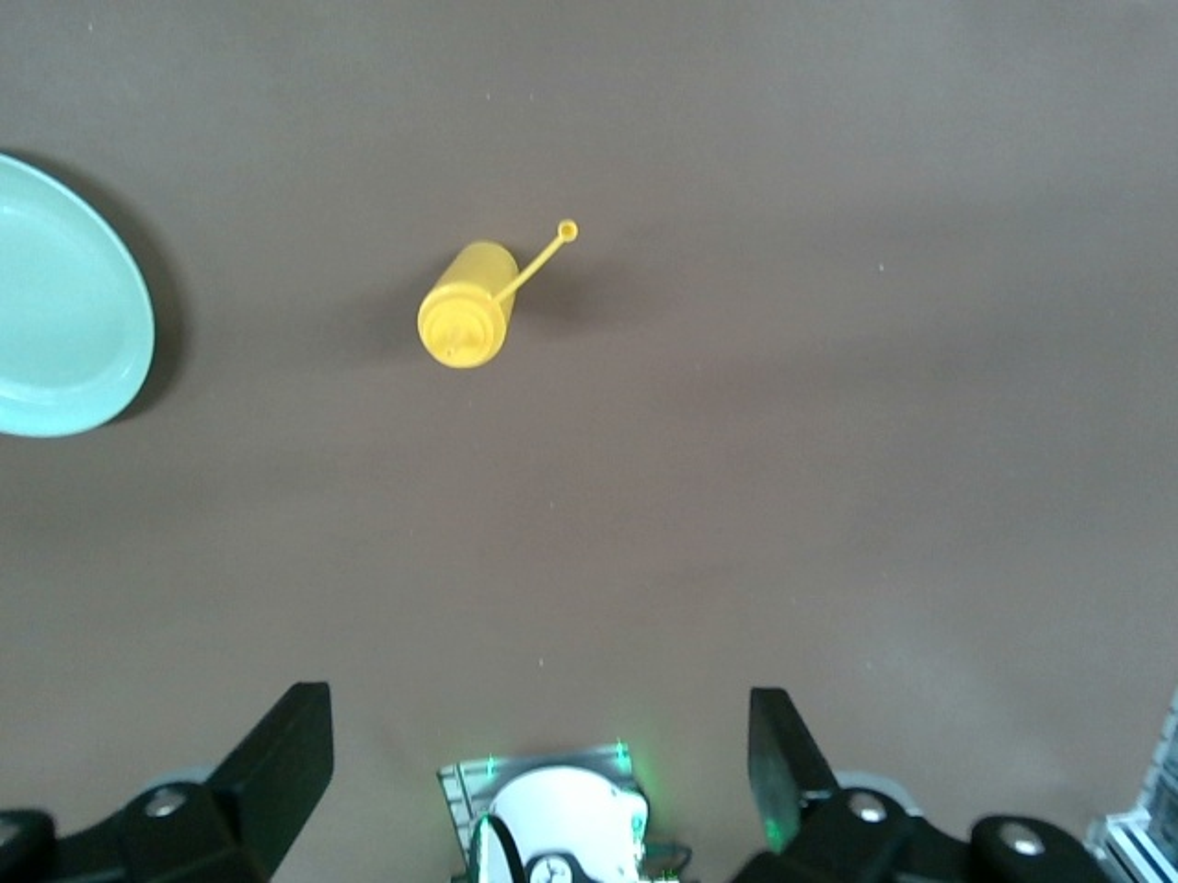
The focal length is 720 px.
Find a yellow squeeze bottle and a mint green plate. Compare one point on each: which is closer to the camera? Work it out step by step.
Yellow squeeze bottle: pixel (464, 317), depth ≈ 37.4 cm
Mint green plate: pixel (76, 304), depth ≈ 49.9 cm
Compare the depths: 37.4 < 49.9
Answer: yellow squeeze bottle
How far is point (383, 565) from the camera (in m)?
0.61
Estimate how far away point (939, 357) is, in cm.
55.8
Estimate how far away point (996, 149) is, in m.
0.49
